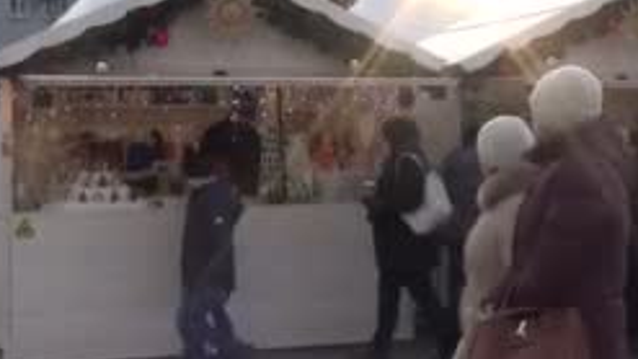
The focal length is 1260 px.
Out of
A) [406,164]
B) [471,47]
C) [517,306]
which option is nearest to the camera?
[517,306]

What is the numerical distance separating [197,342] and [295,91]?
2.63 meters

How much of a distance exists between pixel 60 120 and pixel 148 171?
81 centimetres

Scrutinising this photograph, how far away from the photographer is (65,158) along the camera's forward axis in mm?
9850

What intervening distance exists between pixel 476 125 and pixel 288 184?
1.64 m

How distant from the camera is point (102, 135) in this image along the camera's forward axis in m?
10.1

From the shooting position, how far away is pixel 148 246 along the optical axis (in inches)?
376

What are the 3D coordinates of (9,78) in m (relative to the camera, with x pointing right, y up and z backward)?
(-2.26, 0.73, -9.21)

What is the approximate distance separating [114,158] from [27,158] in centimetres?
87

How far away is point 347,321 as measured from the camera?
10.1 metres

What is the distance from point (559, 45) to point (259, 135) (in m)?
2.55

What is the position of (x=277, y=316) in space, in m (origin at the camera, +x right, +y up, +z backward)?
(-0.32, -1.07, -9.90)

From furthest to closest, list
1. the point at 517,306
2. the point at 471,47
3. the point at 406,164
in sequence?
1. the point at 471,47
2. the point at 406,164
3. the point at 517,306

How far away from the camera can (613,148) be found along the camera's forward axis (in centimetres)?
750

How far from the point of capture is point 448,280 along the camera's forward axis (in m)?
10.0

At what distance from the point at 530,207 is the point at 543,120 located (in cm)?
33

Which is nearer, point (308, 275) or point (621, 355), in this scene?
point (621, 355)

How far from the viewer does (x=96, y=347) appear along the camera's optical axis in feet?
31.0

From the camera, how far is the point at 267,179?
10203 mm

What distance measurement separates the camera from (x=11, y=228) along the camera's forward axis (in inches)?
361

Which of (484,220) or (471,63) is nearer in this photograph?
(484,220)

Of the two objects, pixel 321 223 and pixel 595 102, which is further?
pixel 321 223

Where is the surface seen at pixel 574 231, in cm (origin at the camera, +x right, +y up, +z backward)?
(79, -16, -391)
